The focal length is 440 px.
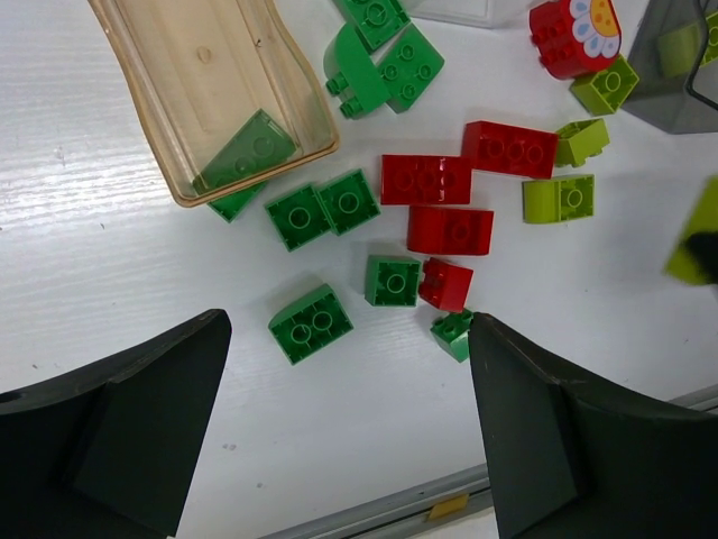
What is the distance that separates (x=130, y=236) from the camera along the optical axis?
0.263 meters

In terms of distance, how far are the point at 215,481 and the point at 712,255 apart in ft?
1.130

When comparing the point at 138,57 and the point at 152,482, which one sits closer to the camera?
the point at 152,482

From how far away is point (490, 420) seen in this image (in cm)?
11.9

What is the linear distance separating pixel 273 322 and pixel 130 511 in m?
0.194

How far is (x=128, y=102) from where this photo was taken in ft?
0.815

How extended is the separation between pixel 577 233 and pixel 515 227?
6.0 cm

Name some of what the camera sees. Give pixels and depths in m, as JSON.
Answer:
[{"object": "tan-tinted container", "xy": [202, 79], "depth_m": 0.256}]

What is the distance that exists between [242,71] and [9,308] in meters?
0.194

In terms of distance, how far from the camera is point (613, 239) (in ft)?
1.211

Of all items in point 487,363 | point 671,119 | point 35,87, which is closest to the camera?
point 487,363

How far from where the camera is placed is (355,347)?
322 mm

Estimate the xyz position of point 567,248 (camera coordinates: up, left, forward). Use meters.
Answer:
(0.020, -0.170, 0.357)

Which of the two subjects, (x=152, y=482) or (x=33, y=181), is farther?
(x=33, y=181)

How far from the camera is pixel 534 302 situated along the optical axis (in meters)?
0.359

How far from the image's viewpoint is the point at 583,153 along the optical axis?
0.307 m

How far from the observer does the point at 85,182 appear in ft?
0.822

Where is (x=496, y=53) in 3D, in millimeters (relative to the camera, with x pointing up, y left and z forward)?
(153, -96, 305)
